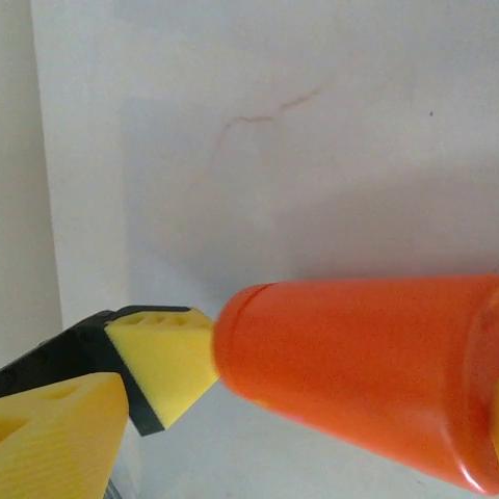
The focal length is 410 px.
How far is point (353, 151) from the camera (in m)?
0.164
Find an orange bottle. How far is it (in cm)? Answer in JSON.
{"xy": [390, 364], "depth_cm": 9.9}
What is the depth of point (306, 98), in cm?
17.9
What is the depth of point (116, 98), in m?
0.327
